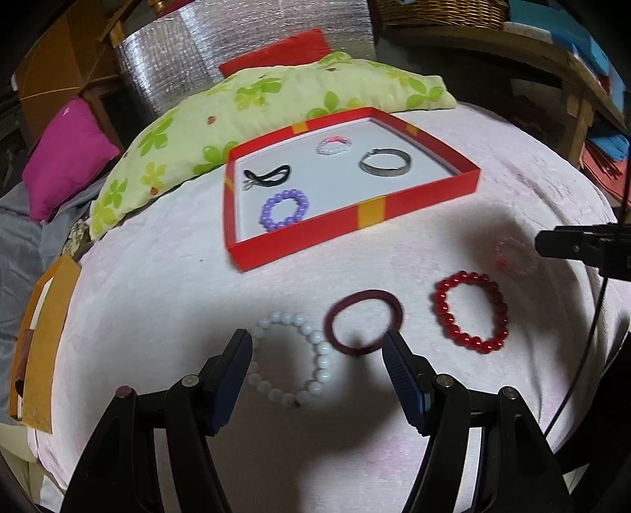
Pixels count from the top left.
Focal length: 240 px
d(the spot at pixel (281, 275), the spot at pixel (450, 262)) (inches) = 5.6
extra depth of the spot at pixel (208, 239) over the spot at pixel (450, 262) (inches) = 3.4
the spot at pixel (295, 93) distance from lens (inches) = 14.2
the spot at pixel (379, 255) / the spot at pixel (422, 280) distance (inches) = 1.6
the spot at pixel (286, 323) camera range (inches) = 6.8
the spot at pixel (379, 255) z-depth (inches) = 7.6
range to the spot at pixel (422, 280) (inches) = 6.7
